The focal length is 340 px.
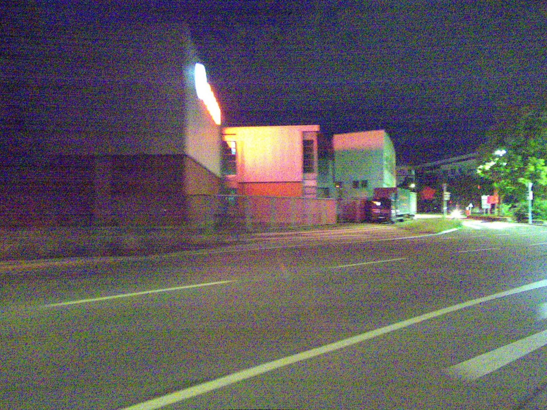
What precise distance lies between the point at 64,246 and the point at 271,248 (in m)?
5.83

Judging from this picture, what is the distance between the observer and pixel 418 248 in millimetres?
11620

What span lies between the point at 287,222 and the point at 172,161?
11498 mm

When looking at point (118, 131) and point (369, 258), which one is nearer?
point (369, 258)

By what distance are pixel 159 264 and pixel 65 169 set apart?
1492cm

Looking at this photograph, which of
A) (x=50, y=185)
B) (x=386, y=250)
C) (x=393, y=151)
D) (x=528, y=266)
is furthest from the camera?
(x=393, y=151)

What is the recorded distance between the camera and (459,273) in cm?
752

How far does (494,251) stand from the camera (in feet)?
37.7

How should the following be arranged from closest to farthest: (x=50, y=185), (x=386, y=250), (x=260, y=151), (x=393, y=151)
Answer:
1. (x=386, y=250)
2. (x=50, y=185)
3. (x=260, y=151)
4. (x=393, y=151)

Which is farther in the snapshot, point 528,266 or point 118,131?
point 118,131

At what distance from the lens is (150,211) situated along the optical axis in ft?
62.4

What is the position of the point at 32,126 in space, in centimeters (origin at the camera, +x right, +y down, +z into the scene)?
(-1020, -321, 1393)

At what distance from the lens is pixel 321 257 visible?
30.3 feet

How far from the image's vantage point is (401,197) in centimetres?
3966

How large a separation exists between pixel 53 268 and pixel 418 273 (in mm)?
7915

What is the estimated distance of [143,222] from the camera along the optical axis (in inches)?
748

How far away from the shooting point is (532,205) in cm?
4042

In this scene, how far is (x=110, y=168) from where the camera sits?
748 inches

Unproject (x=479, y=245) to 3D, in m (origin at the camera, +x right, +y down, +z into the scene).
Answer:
(7.67, 1.46, 12.82)

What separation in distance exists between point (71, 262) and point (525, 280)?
32.3ft

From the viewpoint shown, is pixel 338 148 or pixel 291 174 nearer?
pixel 291 174

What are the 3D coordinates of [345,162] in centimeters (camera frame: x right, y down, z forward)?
(985, -569, 4684)

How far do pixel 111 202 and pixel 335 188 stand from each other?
39.2 m
